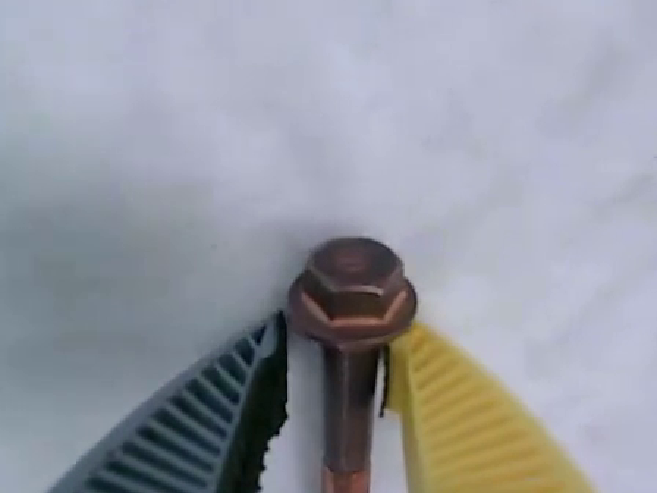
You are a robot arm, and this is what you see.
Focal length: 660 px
> Which is farther away in this picture, the point at (213, 0) or the point at (137, 333)?
The point at (137, 333)
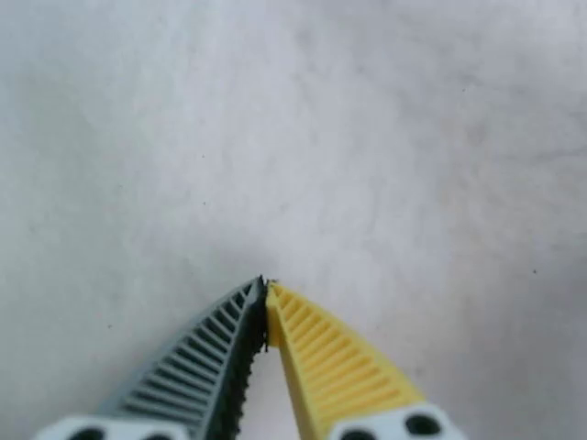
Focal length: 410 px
> Which is farther away in this picture, the point at (403, 230) or the point at (269, 317)?
The point at (403, 230)
